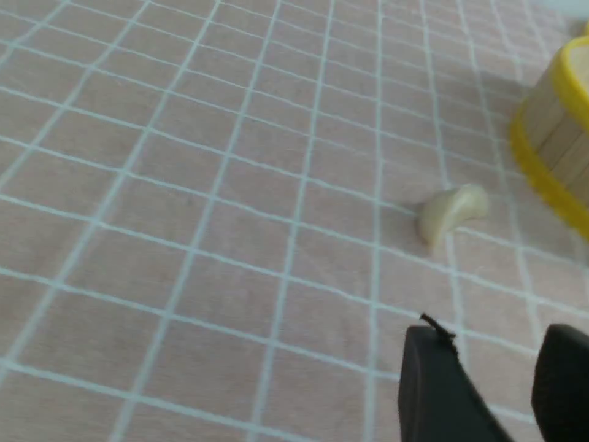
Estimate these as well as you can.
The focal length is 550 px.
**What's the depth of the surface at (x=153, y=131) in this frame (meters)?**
approximately 0.348 meters

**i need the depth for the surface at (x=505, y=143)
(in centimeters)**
approximately 47.2 centimeters

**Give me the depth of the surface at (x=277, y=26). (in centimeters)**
approximately 50.5 centimeters

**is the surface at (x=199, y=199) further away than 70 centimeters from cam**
no

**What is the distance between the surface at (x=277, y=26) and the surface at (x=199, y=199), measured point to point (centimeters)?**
approximately 25.2 centimeters

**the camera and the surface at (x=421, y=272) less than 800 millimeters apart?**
yes

